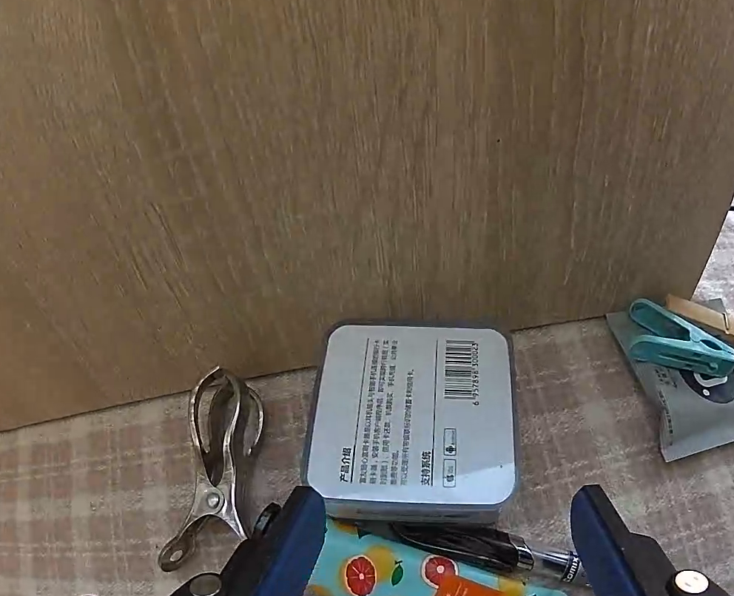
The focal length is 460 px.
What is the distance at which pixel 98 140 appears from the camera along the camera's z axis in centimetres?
11.1

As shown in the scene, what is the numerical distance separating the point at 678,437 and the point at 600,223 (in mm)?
91

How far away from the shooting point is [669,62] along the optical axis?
10.4cm

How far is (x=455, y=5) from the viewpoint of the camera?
9.8 cm

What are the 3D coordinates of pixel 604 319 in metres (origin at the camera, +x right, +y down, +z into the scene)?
(0.107, 0.008, 0.186)

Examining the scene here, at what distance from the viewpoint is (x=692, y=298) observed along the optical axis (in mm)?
186

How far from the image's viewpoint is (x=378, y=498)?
122mm

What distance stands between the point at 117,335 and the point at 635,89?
20.2cm

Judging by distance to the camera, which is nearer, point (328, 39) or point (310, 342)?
point (328, 39)

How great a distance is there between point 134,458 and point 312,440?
0.10 meters

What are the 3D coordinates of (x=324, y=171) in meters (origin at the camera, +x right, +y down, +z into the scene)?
(-0.013, -0.037, 0.130)

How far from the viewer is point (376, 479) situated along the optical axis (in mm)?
126

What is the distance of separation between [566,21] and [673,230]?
0.326 feet

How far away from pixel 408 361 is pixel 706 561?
14.5cm

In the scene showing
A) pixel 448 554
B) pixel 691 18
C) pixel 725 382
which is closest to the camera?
pixel 691 18

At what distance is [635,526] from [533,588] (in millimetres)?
48

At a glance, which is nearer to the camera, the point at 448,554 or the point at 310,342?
the point at 448,554

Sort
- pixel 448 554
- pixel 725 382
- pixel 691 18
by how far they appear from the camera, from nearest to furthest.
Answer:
1. pixel 691 18
2. pixel 448 554
3. pixel 725 382

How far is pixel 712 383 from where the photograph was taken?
0.15 meters

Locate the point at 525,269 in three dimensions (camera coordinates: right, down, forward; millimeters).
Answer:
(58, -12, 162)

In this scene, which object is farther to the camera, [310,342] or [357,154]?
[310,342]

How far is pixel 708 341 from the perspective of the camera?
0.15 metres

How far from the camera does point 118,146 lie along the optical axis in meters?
0.11
